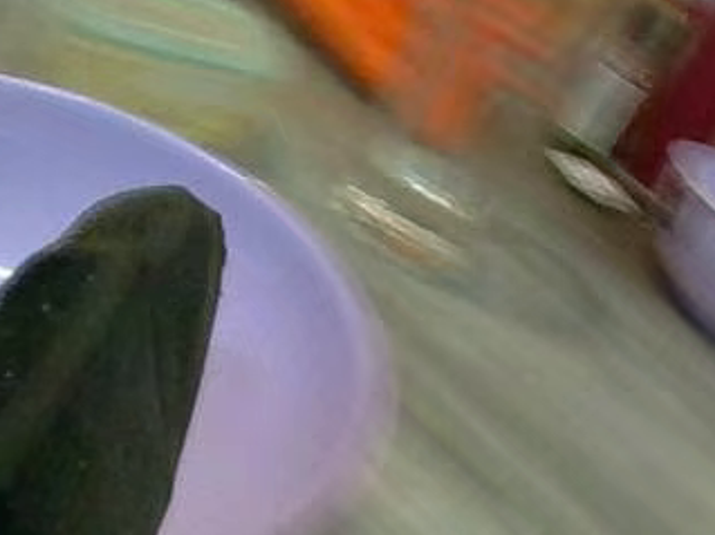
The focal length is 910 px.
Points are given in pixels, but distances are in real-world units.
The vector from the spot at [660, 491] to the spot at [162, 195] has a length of 0.250 metres.
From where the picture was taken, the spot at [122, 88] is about 0.318 metres away.
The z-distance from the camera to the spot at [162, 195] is 0.096 metres.
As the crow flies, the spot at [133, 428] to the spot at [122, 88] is 0.260 metres.
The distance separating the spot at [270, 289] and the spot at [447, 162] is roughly 0.147 metres.
